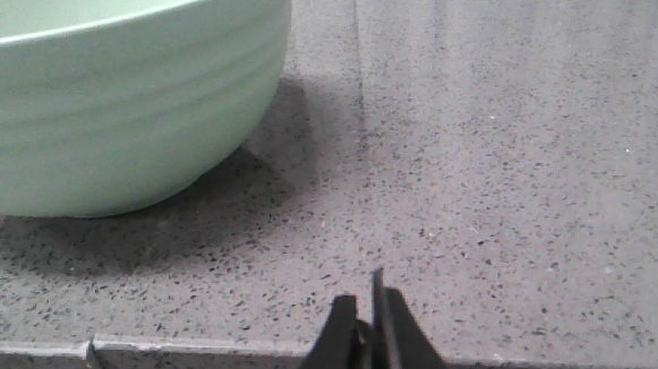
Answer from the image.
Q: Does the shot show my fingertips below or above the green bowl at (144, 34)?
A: below
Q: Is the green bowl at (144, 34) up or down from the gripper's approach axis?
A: up
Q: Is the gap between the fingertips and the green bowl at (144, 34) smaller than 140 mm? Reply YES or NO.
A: YES
